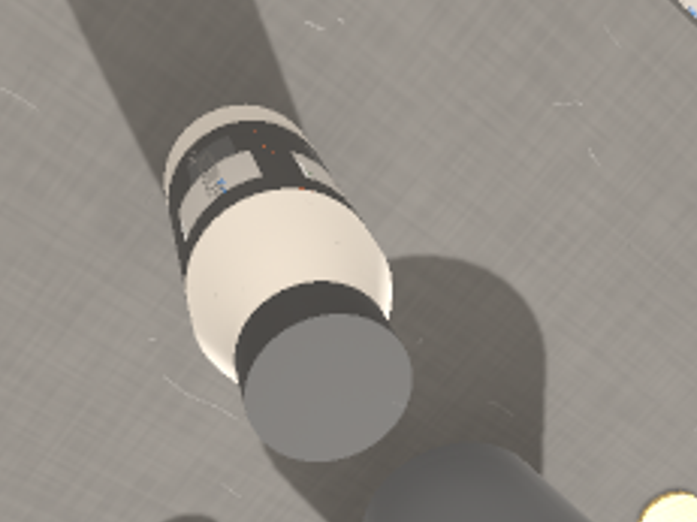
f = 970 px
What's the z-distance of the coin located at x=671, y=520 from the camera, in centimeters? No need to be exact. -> about 36 centimeters
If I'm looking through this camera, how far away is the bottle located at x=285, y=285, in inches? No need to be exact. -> about 7 inches
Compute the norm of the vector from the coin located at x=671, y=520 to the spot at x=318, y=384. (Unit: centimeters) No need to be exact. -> about 23 centimeters
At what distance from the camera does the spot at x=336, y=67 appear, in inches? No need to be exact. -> about 10 inches
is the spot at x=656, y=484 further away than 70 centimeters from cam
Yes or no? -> no
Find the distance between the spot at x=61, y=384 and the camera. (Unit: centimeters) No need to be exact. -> about 28 centimeters
